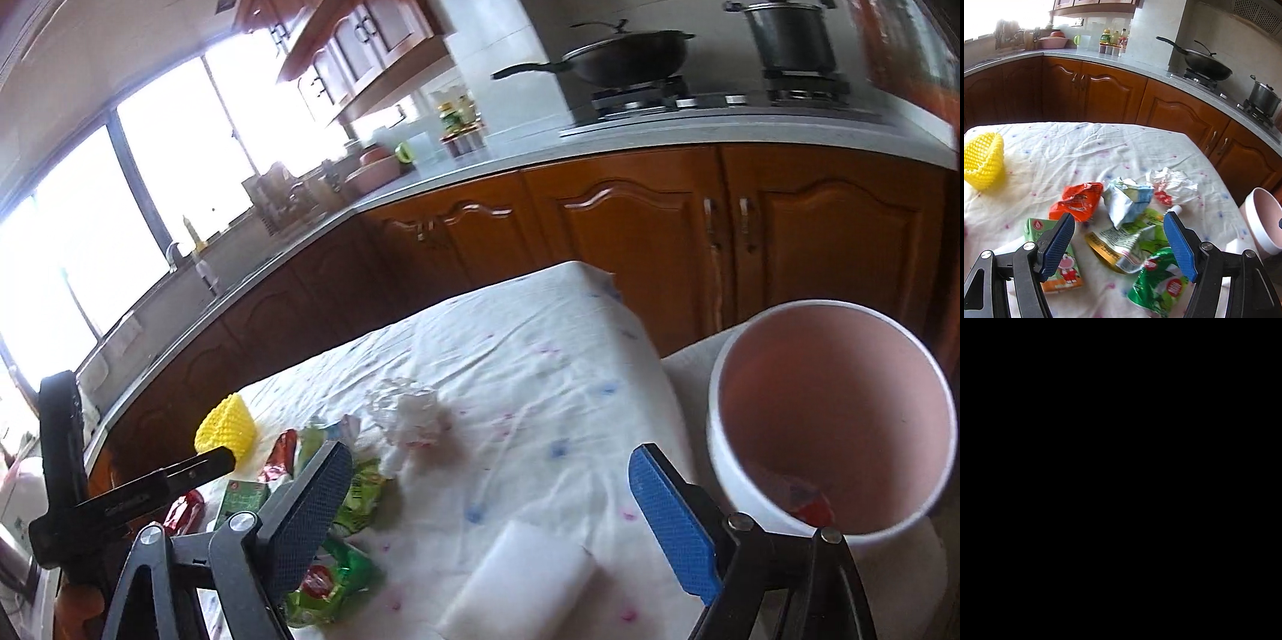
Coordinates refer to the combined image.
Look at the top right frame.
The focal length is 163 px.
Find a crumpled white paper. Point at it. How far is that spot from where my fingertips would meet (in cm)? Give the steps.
Where the fingertips would meet: at (1117, 215), depth ≈ 13.1 cm
Crumpled white paper: at (1174, 181), depth ≈ 23.2 cm
Forward = object depth - fingertip depth = 23.2 - 13.1 = 10.1 cm
Right of the fingertips ≈ 8.5 cm
Down from the fingertips ≈ -2.1 cm
Total distance = √(forward² + right² + down²) = √(10.1² + 8.5² + (-2.1)²) = 13.4 cm
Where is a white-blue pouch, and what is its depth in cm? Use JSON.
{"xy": [1125, 202], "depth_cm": 19.4}
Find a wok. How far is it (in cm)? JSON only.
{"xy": [1207, 67], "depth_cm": 66.1}
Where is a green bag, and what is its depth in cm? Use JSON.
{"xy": [1158, 285], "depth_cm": 14.1}
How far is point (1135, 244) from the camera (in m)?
0.18
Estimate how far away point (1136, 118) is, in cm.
87.7
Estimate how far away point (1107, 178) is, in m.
0.28
